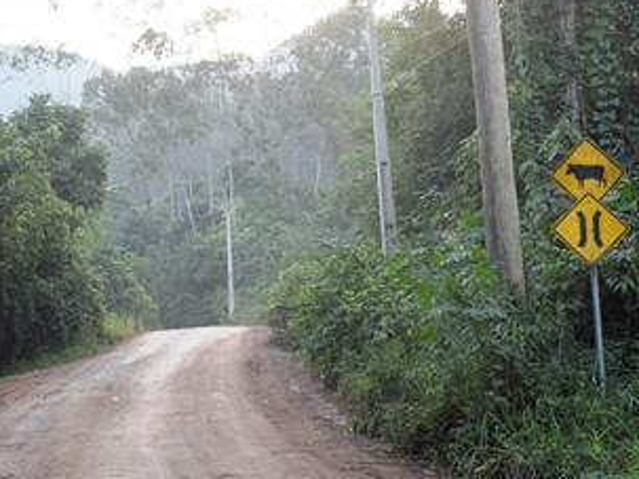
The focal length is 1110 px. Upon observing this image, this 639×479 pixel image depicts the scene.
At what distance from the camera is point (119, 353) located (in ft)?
92.2

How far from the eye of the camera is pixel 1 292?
25.3 metres

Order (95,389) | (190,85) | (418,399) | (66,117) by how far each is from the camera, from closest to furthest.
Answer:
(418,399), (95,389), (66,117), (190,85)

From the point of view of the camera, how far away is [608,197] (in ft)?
37.7

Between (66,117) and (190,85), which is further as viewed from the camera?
(190,85)

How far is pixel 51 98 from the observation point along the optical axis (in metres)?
32.6

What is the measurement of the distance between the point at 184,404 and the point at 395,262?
3936 mm

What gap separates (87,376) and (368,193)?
39.5 feet

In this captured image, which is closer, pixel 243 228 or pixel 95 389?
pixel 95 389

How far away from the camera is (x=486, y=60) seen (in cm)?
1130

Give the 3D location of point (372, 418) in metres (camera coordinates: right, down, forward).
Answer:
(0.53, 1.93, 12.64)

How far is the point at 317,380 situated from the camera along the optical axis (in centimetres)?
1877

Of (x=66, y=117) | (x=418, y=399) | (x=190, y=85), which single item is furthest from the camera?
(x=190, y=85)

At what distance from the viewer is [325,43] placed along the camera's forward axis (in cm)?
5201

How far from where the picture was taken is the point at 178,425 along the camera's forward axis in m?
13.1

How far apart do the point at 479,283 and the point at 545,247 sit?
2.67ft

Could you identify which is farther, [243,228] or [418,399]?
[243,228]

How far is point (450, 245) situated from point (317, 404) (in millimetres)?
2810

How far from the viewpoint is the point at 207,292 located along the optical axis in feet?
202

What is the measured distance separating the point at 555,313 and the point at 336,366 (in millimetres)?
7246

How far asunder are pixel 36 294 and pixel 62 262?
1.79 m

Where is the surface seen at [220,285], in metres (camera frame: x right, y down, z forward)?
(-5.45, 2.52, 61.18)

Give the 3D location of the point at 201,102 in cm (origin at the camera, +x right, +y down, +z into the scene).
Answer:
(-615, -716, 5777)
